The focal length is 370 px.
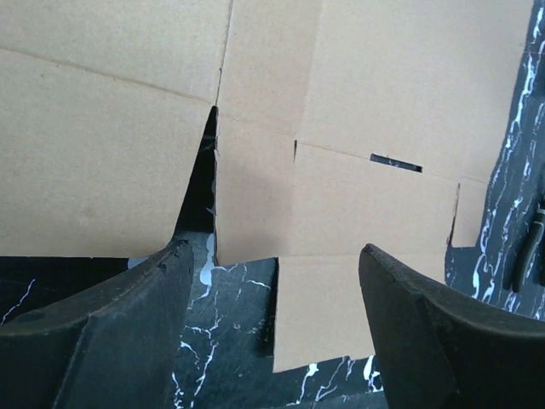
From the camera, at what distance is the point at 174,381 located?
0.171 m

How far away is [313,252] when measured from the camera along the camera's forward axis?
21.0 centimetres

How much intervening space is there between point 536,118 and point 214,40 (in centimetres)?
38.8

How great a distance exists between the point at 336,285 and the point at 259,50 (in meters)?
0.140

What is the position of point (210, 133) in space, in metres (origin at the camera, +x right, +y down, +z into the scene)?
(-0.026, -0.030, 0.156)

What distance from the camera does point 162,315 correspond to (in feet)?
0.365

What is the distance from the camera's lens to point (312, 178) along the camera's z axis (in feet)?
0.655

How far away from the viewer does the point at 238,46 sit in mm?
157

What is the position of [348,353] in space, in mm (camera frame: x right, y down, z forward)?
(50, 97, 237)

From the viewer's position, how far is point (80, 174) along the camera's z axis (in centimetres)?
12.1

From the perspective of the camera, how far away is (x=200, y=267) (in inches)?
6.66

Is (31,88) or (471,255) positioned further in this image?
(471,255)

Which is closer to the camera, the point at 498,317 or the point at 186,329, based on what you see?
the point at 498,317

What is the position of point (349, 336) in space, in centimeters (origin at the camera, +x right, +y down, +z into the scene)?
(5.0, 8.6, 23.6)

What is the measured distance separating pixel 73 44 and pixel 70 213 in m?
0.054

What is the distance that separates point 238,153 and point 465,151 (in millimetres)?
218

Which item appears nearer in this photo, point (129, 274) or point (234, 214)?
point (129, 274)

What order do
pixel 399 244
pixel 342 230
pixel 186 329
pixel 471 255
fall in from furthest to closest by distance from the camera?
pixel 471 255 → pixel 399 244 → pixel 342 230 → pixel 186 329

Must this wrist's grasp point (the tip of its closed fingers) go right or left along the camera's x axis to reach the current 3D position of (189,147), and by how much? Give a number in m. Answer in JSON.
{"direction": "left", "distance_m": 0.033}

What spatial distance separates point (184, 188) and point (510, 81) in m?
0.327

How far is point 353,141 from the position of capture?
8.40 inches

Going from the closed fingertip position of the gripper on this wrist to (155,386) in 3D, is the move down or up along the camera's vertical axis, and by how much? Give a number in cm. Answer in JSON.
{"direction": "down", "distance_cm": 3.4}

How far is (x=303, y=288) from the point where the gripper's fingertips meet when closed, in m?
0.068

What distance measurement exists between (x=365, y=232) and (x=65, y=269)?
0.168 m

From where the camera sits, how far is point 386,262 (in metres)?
0.118

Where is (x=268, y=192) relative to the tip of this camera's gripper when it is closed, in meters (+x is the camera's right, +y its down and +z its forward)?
(-0.003, -0.025, 0.033)

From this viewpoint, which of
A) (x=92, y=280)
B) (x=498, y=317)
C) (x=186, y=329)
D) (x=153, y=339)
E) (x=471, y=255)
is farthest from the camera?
(x=471, y=255)
